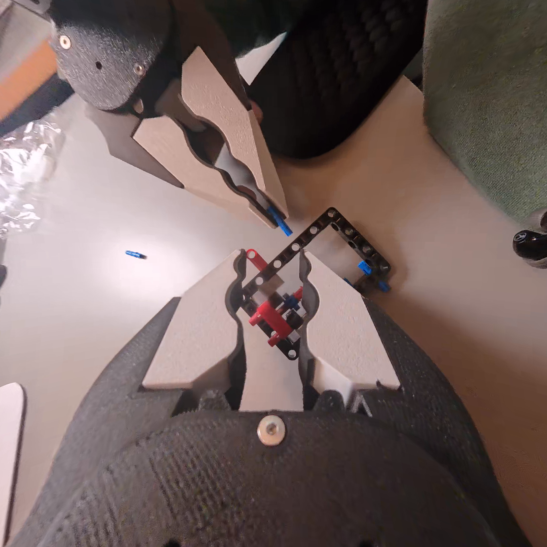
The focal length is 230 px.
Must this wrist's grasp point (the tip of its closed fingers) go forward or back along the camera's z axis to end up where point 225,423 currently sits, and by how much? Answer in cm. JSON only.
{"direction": "back", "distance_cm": 10.1}

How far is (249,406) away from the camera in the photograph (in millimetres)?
162

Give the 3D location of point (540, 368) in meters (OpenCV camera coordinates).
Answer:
(0.134, 0.048, 0.115)

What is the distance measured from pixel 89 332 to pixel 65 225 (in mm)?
177

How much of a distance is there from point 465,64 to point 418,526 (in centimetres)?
17.7

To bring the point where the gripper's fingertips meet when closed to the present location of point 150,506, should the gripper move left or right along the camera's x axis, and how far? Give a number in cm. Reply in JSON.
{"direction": "left", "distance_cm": 2.1}

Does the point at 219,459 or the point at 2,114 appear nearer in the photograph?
the point at 219,459

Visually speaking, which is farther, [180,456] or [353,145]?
[353,145]

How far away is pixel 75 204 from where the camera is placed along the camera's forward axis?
327mm

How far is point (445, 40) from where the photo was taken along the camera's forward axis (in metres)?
0.114

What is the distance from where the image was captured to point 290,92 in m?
0.208

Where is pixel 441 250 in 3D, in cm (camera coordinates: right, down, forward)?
(10.7, -1.5, 14.7)

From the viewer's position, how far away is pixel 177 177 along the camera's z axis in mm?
145

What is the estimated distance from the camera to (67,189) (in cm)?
34.7

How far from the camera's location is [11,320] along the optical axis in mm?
300

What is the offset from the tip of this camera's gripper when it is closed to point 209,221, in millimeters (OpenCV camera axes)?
(-63, -36, 73)

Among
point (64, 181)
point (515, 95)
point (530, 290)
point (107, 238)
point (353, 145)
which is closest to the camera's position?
point (515, 95)

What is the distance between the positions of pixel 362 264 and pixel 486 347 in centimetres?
7.8

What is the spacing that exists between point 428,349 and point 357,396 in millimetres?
100

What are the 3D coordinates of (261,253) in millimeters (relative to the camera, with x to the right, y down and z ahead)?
(-10, -17, 194)

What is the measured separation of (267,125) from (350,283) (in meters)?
0.163

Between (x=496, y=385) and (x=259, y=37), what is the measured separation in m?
0.326

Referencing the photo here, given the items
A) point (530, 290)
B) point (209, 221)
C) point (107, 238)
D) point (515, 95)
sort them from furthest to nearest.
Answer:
point (107, 238) → point (209, 221) → point (530, 290) → point (515, 95)

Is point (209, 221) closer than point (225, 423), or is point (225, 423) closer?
point (225, 423)

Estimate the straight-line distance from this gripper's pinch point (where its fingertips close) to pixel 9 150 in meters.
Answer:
0.517

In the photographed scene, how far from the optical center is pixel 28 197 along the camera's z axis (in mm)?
367

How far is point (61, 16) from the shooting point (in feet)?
0.396
